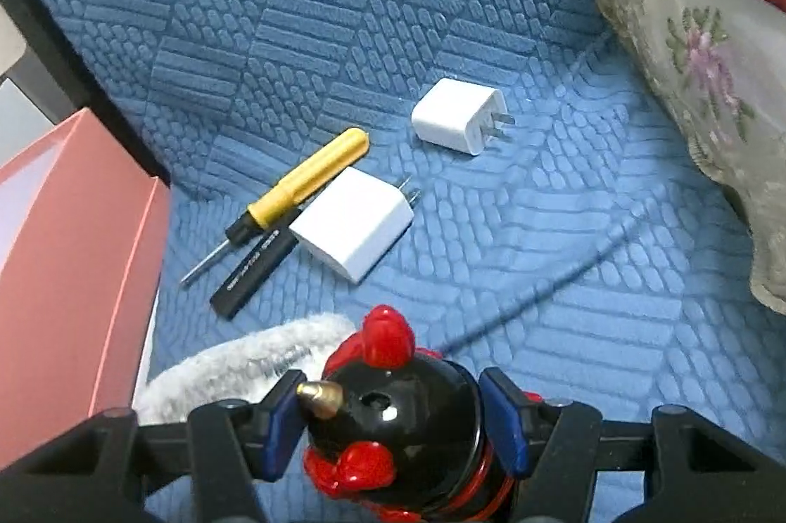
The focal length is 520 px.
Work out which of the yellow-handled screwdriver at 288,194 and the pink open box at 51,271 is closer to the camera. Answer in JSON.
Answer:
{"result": "pink open box"}
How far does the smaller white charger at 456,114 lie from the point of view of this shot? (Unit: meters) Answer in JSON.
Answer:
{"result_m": 0.291}
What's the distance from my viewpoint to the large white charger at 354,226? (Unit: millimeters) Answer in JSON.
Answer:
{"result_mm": 271}
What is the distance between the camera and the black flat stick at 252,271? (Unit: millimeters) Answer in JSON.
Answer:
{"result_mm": 302}
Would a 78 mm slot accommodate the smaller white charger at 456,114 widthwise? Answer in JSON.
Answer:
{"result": true}
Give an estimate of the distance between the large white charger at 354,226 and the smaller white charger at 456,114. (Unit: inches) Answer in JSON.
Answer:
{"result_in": 3.6}
